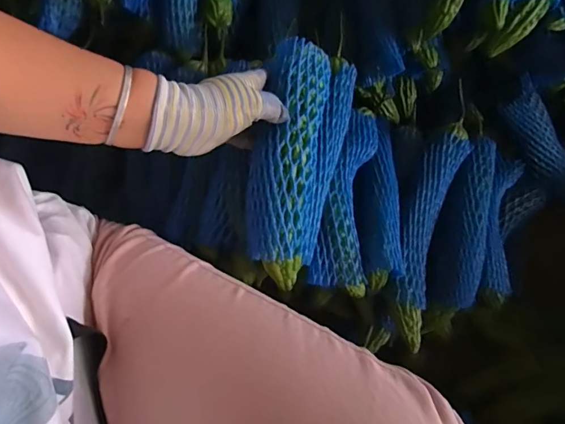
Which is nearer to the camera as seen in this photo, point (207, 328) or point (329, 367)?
point (329, 367)

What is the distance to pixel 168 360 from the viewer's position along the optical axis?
28.1 centimetres

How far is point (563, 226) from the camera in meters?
0.800

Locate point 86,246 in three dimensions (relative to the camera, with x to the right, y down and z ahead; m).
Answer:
(-0.175, 0.031, 0.363)

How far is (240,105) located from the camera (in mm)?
337

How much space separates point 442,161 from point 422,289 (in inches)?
6.64

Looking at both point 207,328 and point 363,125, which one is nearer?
point 207,328

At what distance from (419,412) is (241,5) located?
1.801ft

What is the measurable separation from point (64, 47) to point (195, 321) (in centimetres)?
22.3

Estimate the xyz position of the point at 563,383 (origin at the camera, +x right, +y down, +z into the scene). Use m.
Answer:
(0.371, 0.227, 0.583)

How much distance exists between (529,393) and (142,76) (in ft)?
2.059

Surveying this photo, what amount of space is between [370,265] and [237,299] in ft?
0.833

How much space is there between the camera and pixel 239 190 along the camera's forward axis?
452mm

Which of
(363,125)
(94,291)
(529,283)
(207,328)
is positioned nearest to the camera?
(207,328)

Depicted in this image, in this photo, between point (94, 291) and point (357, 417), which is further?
point (94, 291)

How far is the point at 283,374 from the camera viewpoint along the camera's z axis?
0.257 metres

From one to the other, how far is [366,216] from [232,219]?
0.182 meters

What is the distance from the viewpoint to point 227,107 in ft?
1.109

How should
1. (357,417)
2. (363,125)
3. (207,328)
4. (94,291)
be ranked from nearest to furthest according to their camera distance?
(357,417)
(207,328)
(94,291)
(363,125)

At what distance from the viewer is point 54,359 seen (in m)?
0.268

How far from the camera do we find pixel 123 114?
30.6 cm

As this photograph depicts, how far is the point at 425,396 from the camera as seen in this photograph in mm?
254

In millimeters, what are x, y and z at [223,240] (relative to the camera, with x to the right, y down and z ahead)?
(-64, 31, 451)
